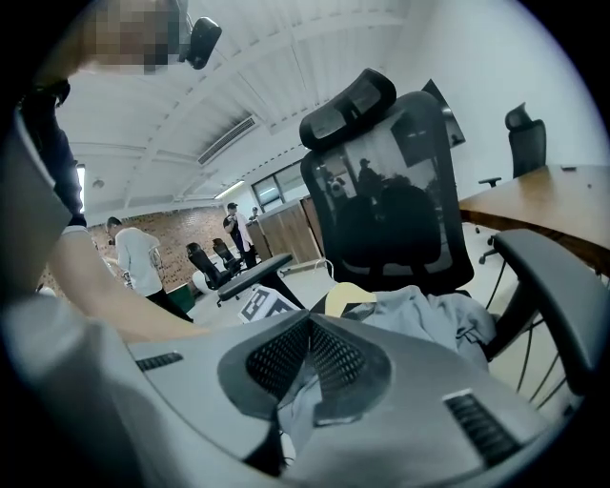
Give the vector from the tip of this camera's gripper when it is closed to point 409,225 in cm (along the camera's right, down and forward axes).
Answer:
(29.1, -10.2, 23.9)

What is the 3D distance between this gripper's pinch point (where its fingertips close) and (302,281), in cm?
188.1

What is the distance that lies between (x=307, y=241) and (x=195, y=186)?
3.228 m

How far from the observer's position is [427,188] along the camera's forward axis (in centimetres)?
29.2

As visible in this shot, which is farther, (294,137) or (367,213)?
(294,137)

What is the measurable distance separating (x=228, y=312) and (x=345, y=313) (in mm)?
2252

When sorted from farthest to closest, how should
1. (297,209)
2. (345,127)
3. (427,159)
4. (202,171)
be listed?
(202,171), (297,209), (345,127), (427,159)

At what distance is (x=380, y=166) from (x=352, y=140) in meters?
0.135

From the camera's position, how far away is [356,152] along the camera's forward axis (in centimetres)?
40.3

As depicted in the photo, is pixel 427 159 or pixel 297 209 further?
pixel 297 209

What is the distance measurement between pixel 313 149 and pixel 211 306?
298.8 cm

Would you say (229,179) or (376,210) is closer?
(376,210)

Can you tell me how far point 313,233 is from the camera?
1864 mm

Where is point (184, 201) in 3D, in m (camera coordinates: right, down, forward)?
(-3.525, -1.205, 3.333)

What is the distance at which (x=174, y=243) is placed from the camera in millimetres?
2919

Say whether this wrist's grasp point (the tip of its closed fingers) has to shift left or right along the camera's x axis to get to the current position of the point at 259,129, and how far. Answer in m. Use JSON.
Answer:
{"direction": "left", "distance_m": 0.794}

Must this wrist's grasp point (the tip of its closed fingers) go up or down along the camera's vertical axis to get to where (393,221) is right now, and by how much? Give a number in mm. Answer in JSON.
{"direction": "up", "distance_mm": 115}

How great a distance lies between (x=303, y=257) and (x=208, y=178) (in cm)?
306.6

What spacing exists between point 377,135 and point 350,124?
0.096 metres

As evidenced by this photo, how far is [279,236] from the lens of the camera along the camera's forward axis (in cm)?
203.1

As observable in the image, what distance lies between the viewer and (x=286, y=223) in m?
1.926

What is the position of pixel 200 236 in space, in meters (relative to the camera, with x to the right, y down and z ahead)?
(-3.179, -0.192, 3.750)

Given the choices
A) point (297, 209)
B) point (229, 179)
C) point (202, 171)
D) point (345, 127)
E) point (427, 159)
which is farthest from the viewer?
point (229, 179)

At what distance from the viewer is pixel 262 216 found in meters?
2.020

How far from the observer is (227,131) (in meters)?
2.035

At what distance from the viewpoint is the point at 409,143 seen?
292 mm

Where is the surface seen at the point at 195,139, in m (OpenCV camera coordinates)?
(-1.922, -1.804, 1.802)
